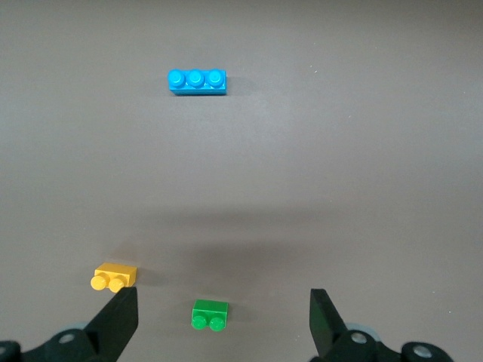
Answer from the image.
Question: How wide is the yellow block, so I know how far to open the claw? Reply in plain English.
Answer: roughly 68 millimetres

